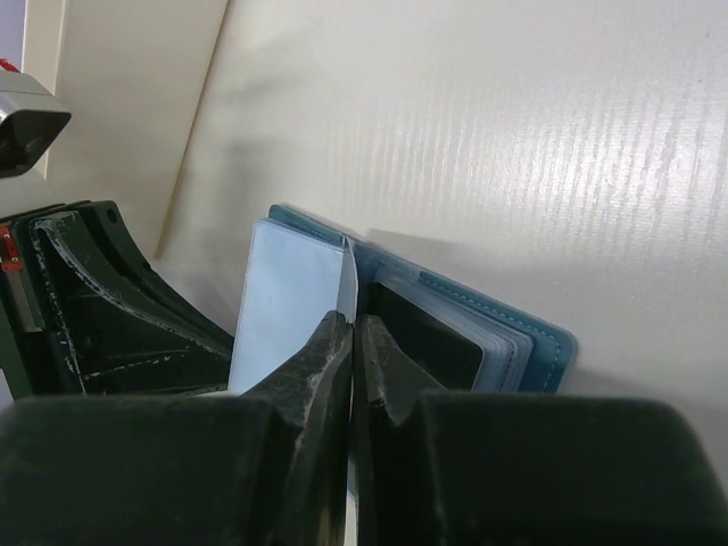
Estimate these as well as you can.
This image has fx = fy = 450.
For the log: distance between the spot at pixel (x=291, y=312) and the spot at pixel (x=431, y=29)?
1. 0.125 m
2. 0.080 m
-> 1.
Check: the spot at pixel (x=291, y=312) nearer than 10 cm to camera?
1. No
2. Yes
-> 1.
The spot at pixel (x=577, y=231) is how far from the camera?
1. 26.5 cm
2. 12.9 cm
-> 2.
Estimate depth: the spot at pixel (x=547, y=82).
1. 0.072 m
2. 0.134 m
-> 2.
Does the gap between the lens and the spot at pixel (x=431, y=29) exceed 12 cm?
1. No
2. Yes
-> 2.
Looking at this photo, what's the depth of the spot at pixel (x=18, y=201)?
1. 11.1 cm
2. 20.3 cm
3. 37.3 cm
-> 2.
